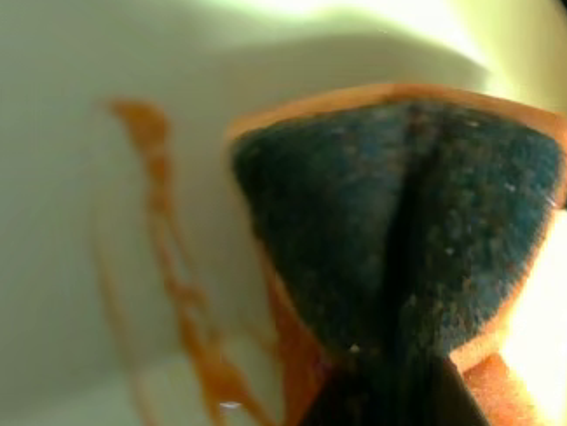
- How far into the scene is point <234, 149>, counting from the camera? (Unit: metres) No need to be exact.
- Roughly 0.09 m from the viewpoint.
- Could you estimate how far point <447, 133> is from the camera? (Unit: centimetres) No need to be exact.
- About 8 cm from the camera.
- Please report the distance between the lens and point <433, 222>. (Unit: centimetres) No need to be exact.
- The camera is 8 cm from point <433, 222>.
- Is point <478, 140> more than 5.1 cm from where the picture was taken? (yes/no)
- Yes.
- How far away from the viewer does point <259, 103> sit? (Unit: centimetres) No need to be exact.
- About 11 cm.
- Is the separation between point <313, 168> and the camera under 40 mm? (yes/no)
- No.
